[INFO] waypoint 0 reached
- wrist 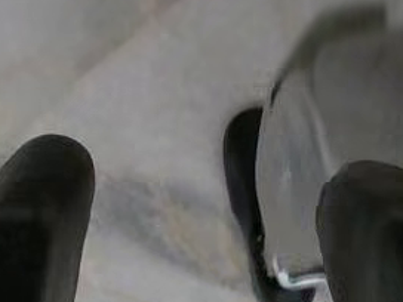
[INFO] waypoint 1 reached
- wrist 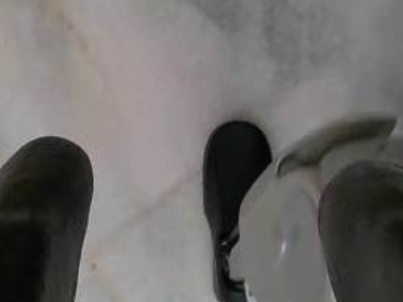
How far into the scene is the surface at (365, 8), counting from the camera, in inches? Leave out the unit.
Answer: 24.5
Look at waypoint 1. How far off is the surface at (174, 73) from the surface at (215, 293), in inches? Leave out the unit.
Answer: 9.2
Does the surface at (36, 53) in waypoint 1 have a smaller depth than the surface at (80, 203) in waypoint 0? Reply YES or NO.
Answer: NO.
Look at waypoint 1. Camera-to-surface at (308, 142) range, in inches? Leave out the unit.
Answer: 12.7
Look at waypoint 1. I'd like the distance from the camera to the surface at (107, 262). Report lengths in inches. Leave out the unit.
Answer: 24.8
